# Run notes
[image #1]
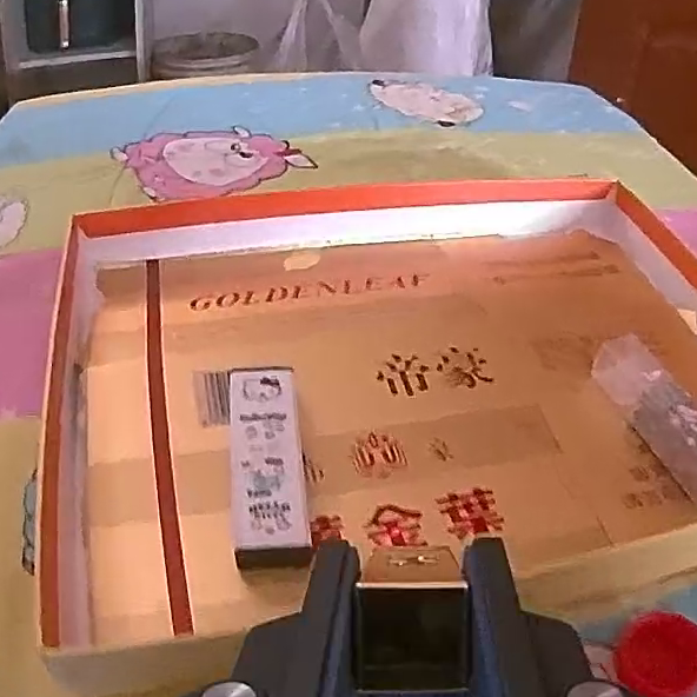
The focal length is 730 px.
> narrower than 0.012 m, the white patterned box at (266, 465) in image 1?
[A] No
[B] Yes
A
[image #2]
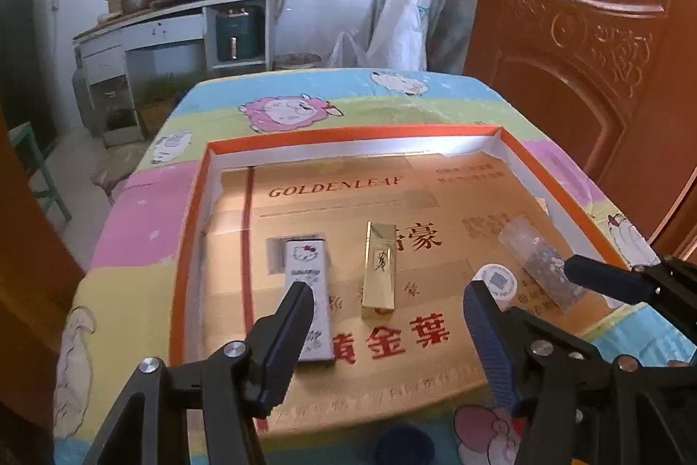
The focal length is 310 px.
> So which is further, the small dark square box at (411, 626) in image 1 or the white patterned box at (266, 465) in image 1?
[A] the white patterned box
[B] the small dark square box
A
